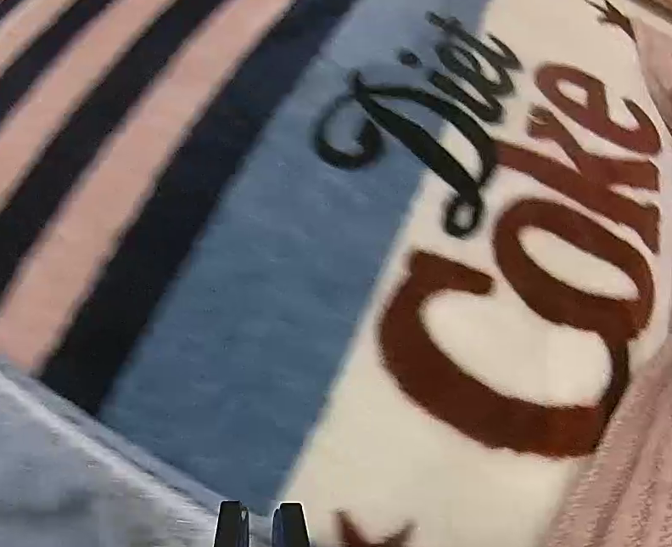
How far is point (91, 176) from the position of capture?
7.99 inches

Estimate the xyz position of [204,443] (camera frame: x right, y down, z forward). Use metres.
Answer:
(-0.042, 0.054, 0.158)

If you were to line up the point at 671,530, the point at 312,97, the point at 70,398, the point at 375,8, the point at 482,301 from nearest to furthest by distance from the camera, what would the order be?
the point at 671,530, the point at 70,398, the point at 482,301, the point at 312,97, the point at 375,8

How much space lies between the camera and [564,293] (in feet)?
0.643

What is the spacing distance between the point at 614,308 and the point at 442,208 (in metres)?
0.082

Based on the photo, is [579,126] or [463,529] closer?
[463,529]

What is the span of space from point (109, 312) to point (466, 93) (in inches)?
7.52

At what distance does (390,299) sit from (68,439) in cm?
12.1

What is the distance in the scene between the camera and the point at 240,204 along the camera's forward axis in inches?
7.92

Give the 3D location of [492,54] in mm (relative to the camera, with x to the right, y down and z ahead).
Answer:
(88, -123, 262)

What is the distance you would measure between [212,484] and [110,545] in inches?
1.51

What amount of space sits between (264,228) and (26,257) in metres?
0.096

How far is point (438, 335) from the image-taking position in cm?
18.3

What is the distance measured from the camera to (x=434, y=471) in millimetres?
160

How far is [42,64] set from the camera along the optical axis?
0.236 m

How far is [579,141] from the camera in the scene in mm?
237

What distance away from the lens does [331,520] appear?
15.1cm

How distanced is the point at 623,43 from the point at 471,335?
26.1 cm

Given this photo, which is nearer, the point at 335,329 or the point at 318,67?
the point at 335,329

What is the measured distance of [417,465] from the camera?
16.1 cm

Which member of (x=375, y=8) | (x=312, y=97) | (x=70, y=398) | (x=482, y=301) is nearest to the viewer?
(x=70, y=398)

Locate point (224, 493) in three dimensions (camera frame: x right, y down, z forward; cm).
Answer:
(-3.4, 6.9, 15.1)

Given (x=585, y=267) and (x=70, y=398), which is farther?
(x=585, y=267)
